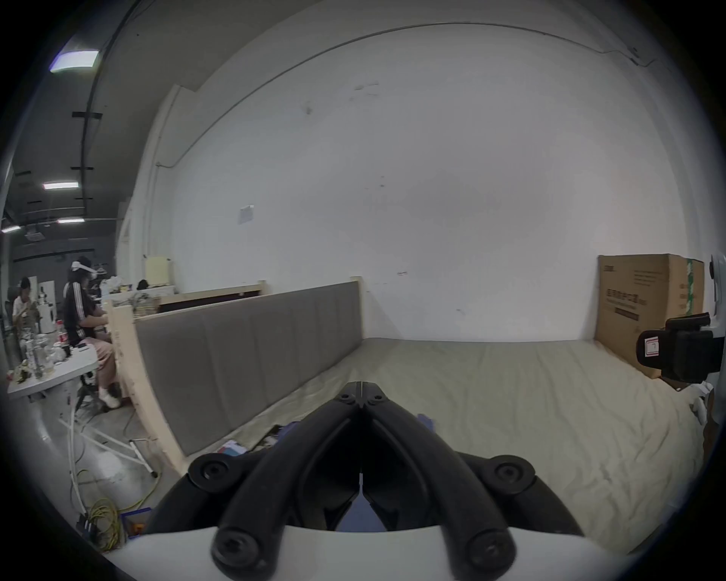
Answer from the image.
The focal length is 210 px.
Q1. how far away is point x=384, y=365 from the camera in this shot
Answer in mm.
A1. 909 mm

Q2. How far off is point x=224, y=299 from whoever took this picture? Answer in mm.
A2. 1289 mm

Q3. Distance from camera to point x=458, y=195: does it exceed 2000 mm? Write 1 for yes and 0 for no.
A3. 0

